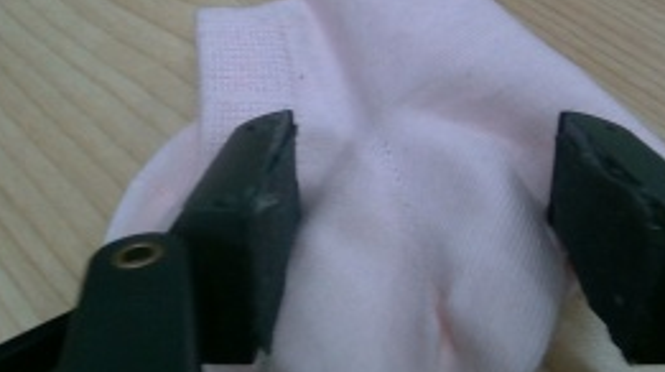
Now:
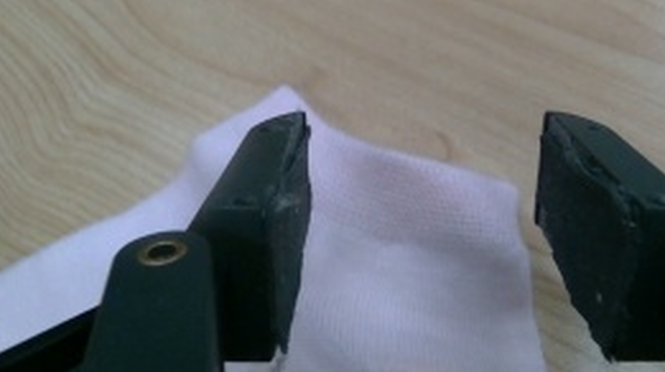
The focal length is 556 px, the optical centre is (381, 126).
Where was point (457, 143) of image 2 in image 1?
out of view
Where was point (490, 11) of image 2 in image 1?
out of view
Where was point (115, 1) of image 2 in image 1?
out of view
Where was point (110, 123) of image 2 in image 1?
out of view
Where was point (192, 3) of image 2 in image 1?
out of view
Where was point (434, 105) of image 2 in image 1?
out of view
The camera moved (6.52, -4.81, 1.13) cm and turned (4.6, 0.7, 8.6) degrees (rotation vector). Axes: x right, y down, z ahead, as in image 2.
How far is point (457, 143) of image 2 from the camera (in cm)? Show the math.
Match in image 1: out of view, so can't triangulate
Estimated depth ~ 13.4 cm
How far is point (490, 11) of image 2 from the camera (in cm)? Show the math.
Match in image 1: out of view, so can't triangulate
Estimated depth ~ 15.6 cm
